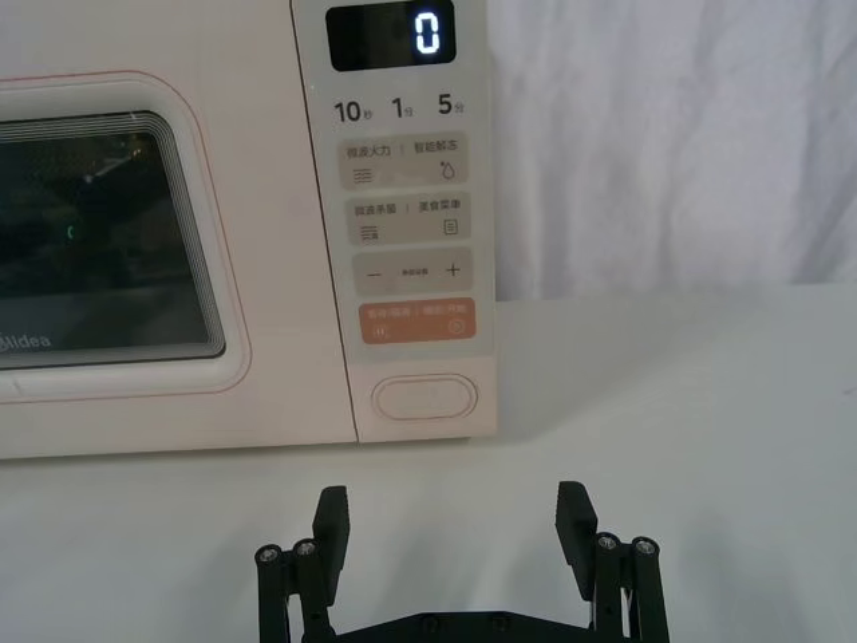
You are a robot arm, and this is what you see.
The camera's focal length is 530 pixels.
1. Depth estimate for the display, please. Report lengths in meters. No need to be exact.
0.22 m or so.
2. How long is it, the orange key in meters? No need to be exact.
Roughly 0.06 m at its longest.
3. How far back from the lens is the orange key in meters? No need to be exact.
Looks like 0.27 m.
